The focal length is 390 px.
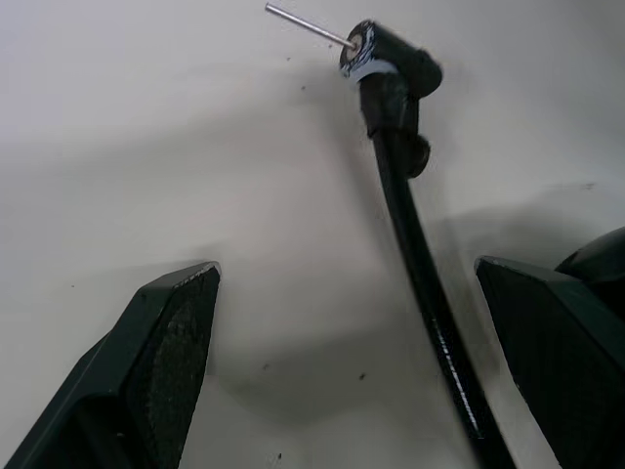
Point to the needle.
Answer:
[310,24]

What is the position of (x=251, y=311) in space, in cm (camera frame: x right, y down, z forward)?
(-1.6, 2.0, 10.0)

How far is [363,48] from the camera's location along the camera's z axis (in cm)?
10.9

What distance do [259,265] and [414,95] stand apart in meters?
0.067

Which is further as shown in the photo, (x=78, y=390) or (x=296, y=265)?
(x=296, y=265)

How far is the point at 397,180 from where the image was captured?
10.5 centimetres

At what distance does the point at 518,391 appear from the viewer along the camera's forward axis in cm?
9.2

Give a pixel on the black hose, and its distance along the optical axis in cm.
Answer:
(420, 264), 9.7 cm

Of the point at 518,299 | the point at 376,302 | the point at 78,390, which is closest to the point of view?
the point at 78,390

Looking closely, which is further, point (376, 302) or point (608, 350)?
point (376, 302)

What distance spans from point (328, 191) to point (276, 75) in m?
0.046

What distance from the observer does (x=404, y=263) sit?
0.330ft

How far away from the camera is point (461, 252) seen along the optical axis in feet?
0.348

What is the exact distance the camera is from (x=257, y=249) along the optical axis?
0.346 ft

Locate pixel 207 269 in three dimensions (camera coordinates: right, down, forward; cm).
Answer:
(-2.6, 0.9, 9.8)

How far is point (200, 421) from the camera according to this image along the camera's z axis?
0.286 ft

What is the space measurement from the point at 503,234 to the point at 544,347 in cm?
4.4

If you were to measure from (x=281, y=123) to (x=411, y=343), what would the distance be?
7.4cm

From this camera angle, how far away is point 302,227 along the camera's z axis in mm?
108
